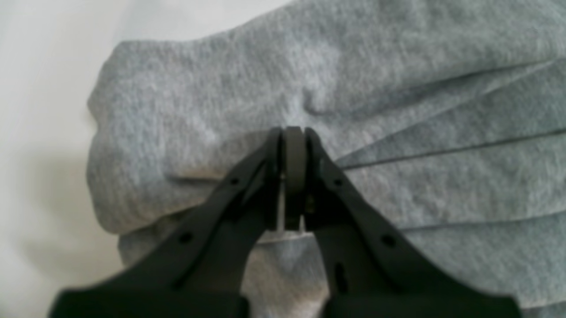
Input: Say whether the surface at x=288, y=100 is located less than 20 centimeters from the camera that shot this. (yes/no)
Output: yes
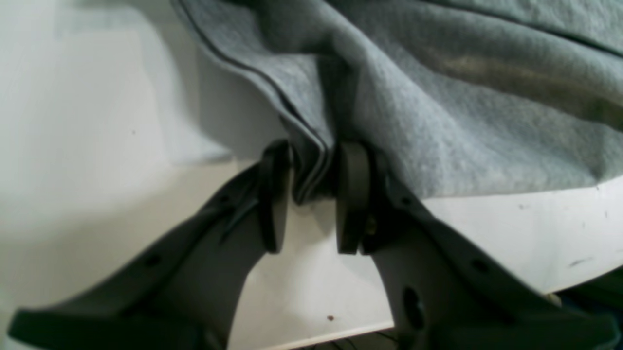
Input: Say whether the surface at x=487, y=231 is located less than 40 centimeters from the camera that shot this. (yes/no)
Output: yes
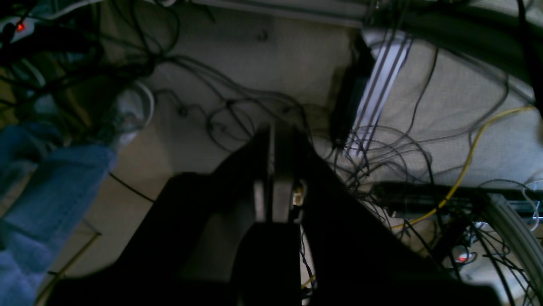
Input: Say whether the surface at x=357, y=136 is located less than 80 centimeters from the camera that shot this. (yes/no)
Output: yes
